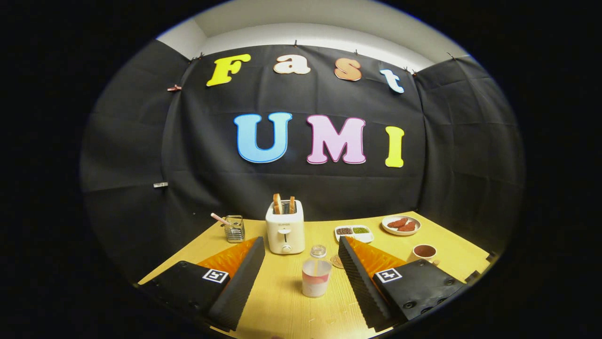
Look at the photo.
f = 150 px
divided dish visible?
yep
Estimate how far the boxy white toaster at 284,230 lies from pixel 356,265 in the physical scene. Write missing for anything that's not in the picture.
Best guess: 35.8 cm.
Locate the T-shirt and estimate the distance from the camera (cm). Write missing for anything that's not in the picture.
missing
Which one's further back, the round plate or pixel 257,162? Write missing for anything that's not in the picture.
Looks like pixel 257,162.
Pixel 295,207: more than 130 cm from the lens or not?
nope
